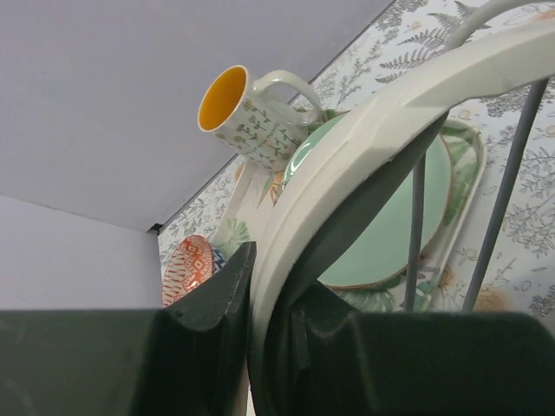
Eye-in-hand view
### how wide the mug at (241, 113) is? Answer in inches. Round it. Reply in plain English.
Maybe 5 inches.

